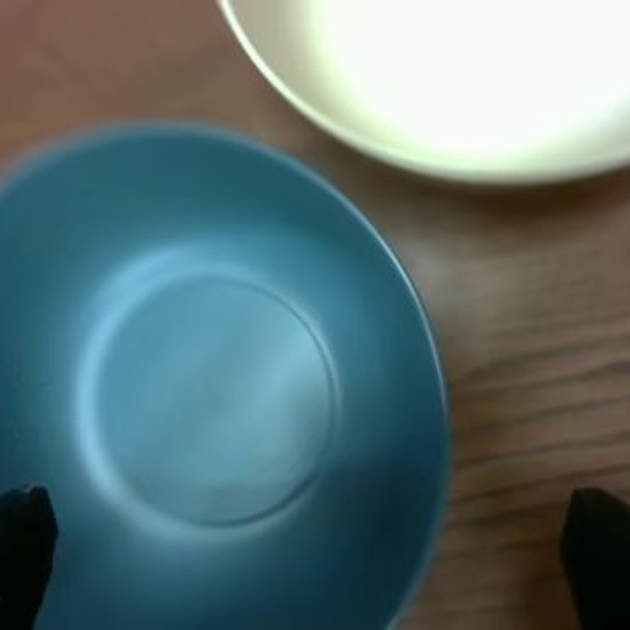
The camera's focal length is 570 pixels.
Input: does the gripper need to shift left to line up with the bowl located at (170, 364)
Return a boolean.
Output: true
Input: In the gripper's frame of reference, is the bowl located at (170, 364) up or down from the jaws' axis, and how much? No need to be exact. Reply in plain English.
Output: It's 0.04 metres down in the gripper's frame.
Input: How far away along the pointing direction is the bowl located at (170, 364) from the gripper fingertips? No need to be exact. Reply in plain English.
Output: It's 0.12 metres.
